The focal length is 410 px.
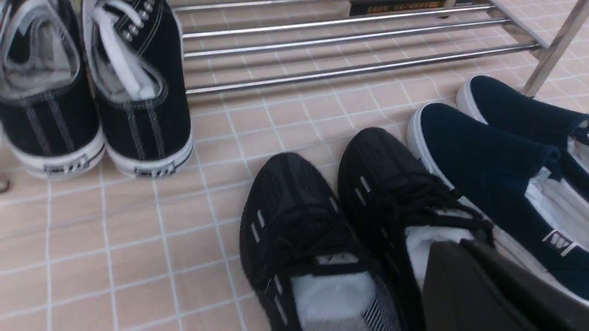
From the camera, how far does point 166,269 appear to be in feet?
1.230

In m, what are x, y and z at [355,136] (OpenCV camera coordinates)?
(0.063, -0.038, 0.457)

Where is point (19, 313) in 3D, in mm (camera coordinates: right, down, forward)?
(-226, 116, 337)

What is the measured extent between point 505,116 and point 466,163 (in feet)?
0.336

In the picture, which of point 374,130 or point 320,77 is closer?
point 374,130

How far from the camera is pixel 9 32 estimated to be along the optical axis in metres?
0.276

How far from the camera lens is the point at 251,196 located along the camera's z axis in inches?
15.21

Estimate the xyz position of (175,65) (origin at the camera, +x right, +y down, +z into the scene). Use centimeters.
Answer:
(-9.5, -8.2, 32.3)

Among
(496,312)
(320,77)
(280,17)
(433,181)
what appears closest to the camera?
(496,312)

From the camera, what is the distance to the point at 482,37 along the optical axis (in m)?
0.720

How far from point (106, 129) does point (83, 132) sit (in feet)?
0.057

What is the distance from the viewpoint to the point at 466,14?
2.403ft

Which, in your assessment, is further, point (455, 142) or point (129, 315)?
point (455, 142)

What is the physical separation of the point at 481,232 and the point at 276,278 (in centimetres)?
16.6

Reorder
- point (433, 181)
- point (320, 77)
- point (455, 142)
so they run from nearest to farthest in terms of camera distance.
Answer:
1. point (433, 181)
2. point (455, 142)
3. point (320, 77)

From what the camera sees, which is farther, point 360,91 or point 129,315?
point 360,91

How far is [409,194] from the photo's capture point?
35.7cm

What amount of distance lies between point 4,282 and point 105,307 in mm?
90

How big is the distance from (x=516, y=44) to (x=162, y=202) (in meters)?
0.537

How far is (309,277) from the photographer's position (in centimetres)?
30.0

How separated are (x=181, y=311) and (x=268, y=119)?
25.2cm

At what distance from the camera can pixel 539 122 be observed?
46.1 centimetres

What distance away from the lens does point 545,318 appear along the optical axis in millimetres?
84
